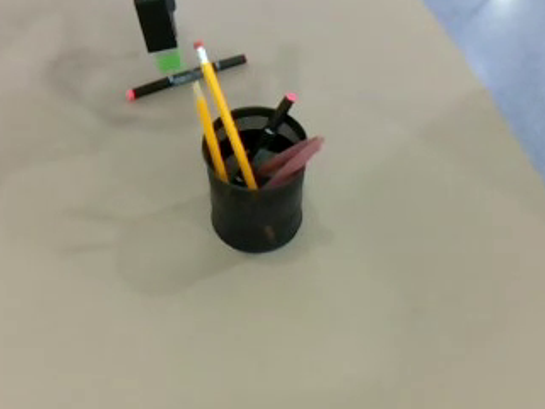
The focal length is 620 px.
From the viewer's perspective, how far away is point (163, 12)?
0.503 meters

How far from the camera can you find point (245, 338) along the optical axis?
493mm

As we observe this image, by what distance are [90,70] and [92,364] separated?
1.107ft

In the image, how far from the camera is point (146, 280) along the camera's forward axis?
519 millimetres

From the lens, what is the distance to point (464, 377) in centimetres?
47.6

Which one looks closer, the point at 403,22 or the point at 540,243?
the point at 540,243

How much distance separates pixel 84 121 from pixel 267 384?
331mm

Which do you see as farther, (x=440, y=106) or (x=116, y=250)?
(x=440, y=106)

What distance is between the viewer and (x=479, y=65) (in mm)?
2020

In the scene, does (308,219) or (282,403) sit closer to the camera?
(282,403)

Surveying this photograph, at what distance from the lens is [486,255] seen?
0.538 metres

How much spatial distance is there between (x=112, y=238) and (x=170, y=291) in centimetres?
7.7

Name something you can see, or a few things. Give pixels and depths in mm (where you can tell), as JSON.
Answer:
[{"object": "black mesh cup", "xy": [258, 199]}, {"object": "dark-red pen", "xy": [289, 162], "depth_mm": 465}, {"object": "yellow-orange pencil", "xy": [223, 116], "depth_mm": 471}]

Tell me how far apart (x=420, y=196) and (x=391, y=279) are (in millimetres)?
94

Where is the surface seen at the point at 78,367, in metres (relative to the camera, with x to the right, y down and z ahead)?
(-0.158, 0.132, 0.476)

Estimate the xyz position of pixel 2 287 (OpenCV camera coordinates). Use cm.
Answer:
(-24.1, 7.1, 51.3)

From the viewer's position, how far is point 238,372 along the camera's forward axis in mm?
477

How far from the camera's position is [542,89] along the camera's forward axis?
1.975 metres
